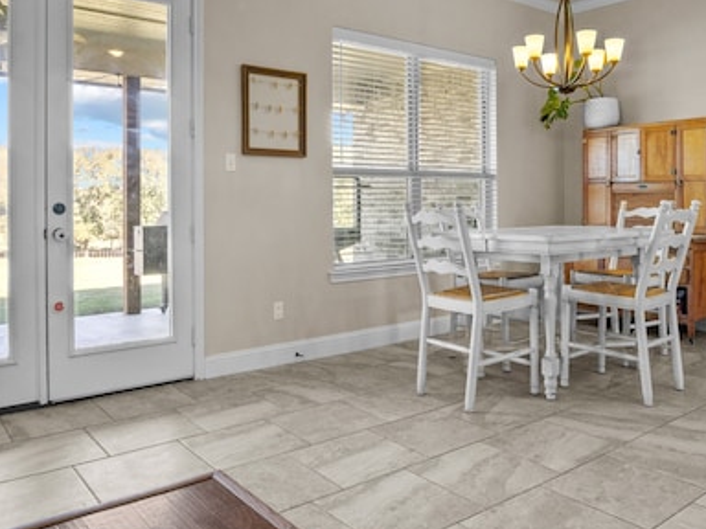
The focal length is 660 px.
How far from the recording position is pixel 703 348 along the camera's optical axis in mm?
4490

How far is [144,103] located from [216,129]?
42 centimetres

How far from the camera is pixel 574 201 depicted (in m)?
5.86

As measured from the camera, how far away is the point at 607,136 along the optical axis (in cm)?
525

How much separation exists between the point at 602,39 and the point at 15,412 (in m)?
5.22

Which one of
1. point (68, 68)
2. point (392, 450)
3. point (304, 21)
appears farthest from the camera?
point (304, 21)

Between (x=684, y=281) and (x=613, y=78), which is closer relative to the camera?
(x=684, y=281)

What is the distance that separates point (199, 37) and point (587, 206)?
11.3 feet

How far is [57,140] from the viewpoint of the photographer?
11.1 ft

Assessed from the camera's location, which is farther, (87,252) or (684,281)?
(684,281)

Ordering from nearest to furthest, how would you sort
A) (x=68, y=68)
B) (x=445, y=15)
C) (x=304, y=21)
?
(x=68, y=68)
(x=304, y=21)
(x=445, y=15)

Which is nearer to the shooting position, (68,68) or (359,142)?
(68,68)

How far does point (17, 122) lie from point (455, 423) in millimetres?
2535

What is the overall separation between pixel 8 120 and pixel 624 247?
127 inches

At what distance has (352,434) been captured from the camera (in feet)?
9.77

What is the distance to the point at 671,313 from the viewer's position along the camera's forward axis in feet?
11.5

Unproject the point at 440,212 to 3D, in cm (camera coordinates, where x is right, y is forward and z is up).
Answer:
(45, 333, 27)

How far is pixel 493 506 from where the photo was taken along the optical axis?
7.42 ft

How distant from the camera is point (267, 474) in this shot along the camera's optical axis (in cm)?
259

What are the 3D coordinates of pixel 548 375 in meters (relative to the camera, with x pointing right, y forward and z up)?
(1.00, 3.34, -0.56)

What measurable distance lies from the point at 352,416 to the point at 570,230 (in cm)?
178

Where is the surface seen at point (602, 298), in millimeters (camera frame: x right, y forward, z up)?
(1338, 3485, -180)

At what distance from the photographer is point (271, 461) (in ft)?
8.88
